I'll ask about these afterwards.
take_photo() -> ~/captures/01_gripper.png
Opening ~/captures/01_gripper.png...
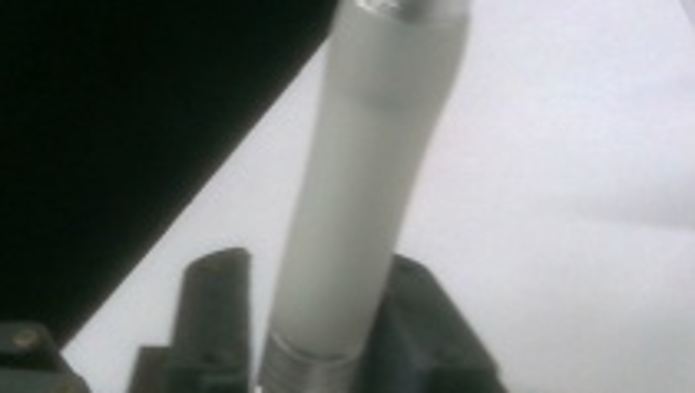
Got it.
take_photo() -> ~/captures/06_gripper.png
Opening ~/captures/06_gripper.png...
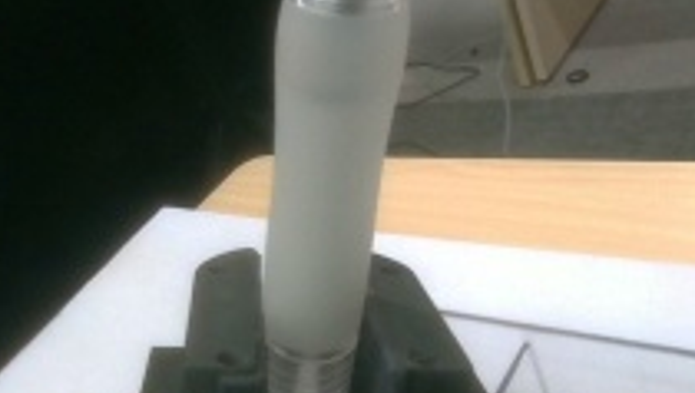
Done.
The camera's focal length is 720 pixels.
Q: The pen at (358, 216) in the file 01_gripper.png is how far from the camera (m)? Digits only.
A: 0.064
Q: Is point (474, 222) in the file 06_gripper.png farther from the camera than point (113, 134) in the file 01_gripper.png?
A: Nope.
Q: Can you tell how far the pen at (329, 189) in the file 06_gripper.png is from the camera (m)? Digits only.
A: 0.072
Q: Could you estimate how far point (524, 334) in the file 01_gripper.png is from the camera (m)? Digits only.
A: 0.246
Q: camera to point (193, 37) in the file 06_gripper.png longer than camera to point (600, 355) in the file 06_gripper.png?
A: Yep.
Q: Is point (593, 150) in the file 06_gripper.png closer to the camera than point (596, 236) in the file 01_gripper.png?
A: Nope.
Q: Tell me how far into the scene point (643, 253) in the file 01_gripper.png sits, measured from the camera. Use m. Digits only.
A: 0.243
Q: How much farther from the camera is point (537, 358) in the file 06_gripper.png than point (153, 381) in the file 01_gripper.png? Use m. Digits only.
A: 0.244
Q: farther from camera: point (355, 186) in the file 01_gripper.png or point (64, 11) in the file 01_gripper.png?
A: point (64, 11) in the file 01_gripper.png
